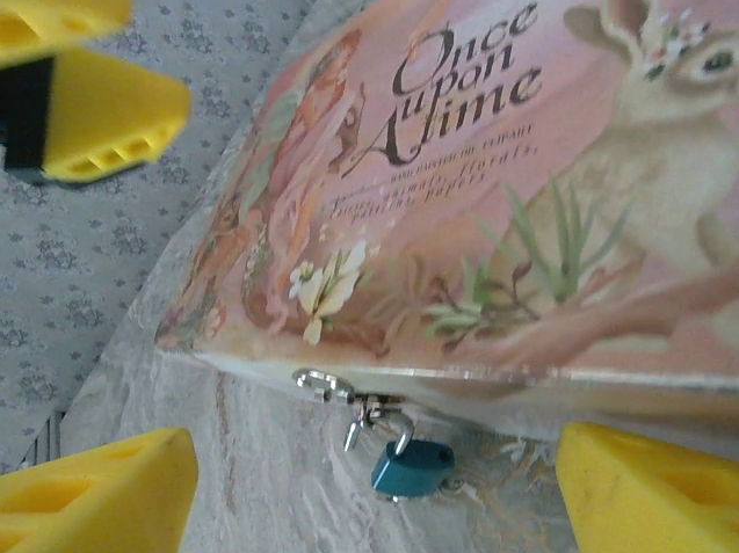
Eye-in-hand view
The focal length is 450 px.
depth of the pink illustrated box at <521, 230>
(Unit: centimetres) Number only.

9.3

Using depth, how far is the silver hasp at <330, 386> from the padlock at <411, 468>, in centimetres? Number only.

5.3

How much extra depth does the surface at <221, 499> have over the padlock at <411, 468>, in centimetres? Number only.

11.1

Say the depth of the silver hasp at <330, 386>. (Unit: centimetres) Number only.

12.6

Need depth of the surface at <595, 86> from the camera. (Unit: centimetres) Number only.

9.5

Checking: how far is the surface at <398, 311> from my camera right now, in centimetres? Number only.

10.8

